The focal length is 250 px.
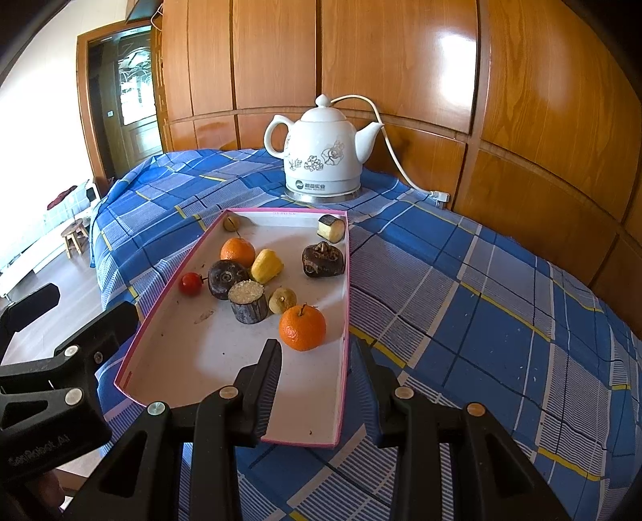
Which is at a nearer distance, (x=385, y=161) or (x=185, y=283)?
(x=185, y=283)

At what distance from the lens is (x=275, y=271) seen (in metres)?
0.27

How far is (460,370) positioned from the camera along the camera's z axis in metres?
0.20

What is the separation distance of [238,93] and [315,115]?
523 millimetres

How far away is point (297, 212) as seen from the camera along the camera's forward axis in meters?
0.34

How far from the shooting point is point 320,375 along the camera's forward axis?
0.19 m

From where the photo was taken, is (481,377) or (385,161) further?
(385,161)

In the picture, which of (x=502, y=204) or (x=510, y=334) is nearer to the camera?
(x=510, y=334)

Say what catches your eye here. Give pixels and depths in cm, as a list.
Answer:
- desk (462,281): 28.8 cm

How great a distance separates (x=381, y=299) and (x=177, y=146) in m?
1.45

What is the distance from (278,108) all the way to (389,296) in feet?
2.13

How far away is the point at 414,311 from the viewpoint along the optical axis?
25.0 centimetres

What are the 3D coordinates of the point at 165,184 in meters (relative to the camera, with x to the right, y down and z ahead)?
(-0.438, -0.277, 0.583)

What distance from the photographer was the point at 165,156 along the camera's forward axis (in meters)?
0.72

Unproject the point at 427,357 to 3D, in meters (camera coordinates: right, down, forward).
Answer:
(0.105, 0.074, 0.209)

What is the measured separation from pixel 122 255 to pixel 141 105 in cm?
424.6

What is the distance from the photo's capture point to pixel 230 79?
0.62 m

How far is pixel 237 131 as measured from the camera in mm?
759
